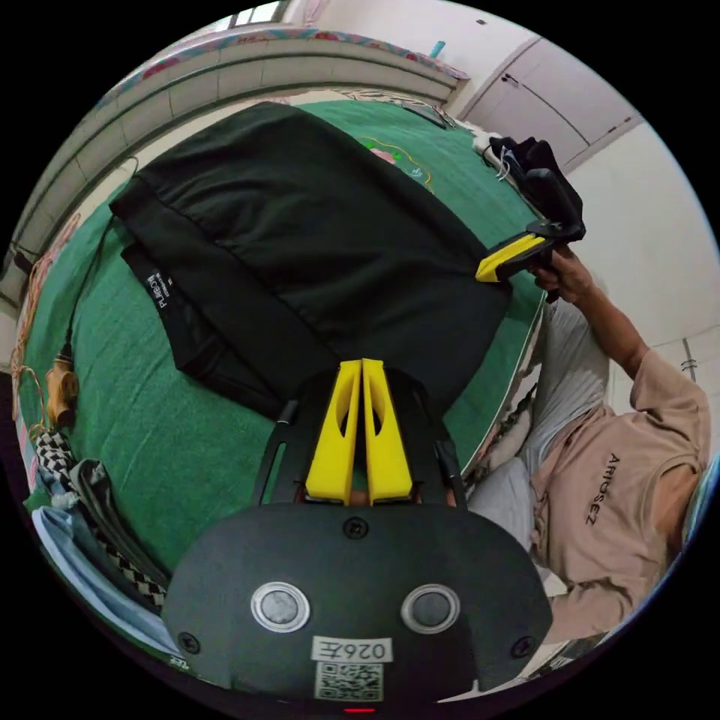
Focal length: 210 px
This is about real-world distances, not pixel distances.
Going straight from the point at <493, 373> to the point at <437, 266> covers 7.0 inches.
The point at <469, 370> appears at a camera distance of 10.1 inches.
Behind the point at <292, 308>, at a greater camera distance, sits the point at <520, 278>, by 5.8 inches.
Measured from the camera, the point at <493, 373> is 11.3 inches away.
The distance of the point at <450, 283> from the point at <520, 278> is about 9.0 inches.
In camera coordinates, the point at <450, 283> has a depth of 10.6 inches.
